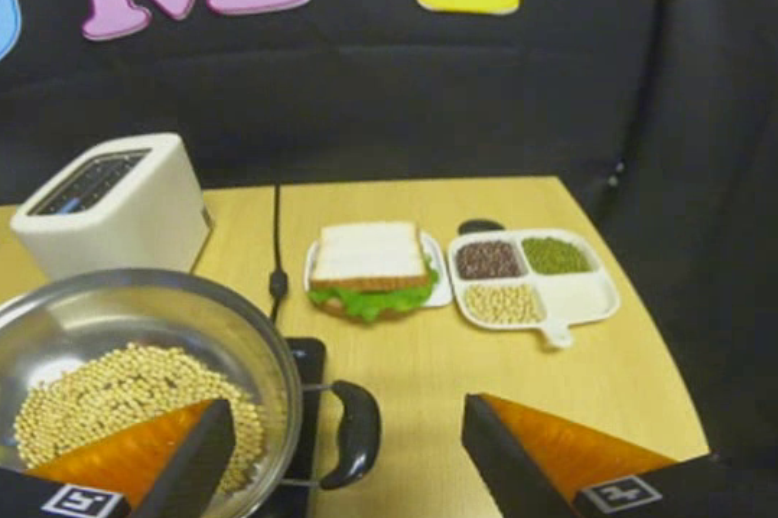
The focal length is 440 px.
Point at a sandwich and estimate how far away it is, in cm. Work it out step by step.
Location: (374, 279)
Edge pixels: (309, 272), (438, 272)
Span in the image = 438 − 309 = 129 px
True span ≈ 10.6 cm
Depth = focal length × true span / span in the image = 440 × 10.6 / 129 = 36.2 cm
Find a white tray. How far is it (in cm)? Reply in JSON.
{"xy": [579, 296], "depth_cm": 34.7}
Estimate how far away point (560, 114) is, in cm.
61.0
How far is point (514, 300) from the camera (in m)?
0.357
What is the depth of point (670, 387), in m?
0.256
